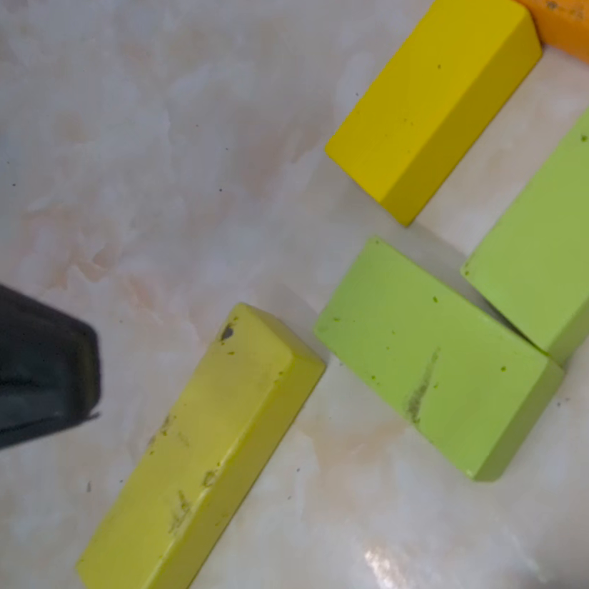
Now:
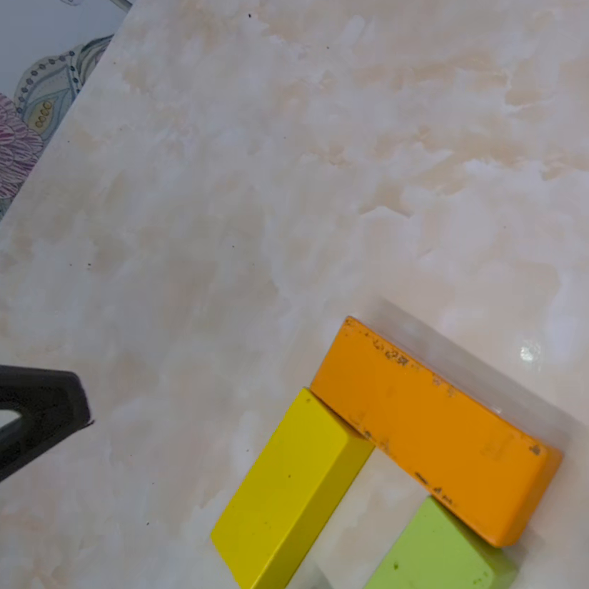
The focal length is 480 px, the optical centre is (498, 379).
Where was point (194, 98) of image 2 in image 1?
out of view
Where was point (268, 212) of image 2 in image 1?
out of view
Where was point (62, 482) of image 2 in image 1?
[104, 168]
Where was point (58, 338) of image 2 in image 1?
[96, 26]
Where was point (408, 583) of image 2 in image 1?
out of view
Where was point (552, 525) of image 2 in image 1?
out of view
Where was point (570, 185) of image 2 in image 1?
out of view
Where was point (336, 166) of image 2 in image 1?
out of view
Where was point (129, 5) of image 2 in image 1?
out of view
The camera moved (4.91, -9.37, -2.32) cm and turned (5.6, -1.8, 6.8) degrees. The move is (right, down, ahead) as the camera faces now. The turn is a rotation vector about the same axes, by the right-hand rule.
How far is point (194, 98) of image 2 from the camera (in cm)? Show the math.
In image 1: out of view, so can't triangulate
Depth ~ 28.8 cm
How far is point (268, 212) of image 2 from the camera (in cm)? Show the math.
In image 1: out of view, so can't triangulate
Depth ~ 22.8 cm
